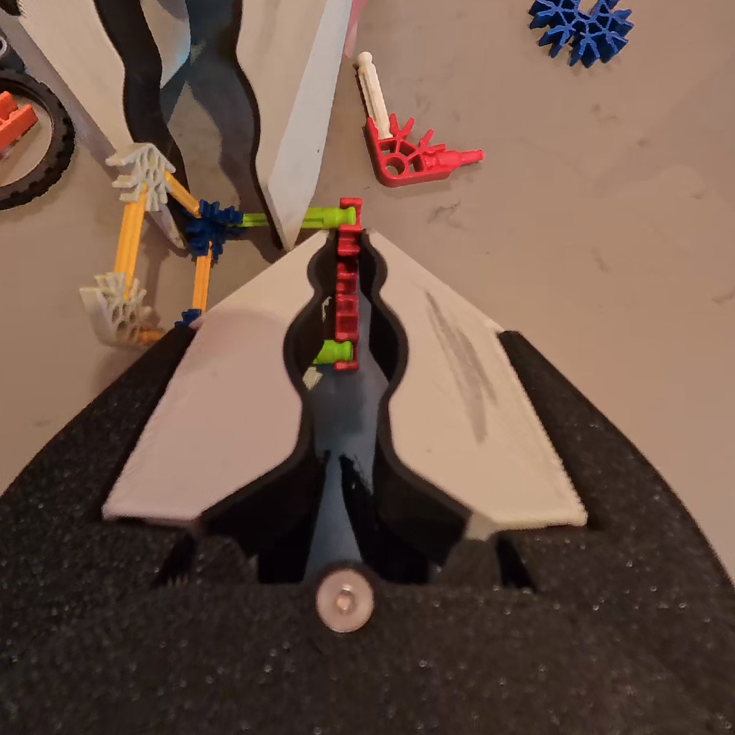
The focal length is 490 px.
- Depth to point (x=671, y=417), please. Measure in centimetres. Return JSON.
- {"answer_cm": 16}
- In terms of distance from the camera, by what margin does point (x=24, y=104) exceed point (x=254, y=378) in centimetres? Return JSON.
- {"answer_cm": 5}
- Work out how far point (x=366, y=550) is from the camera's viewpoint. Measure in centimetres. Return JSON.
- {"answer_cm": 15}
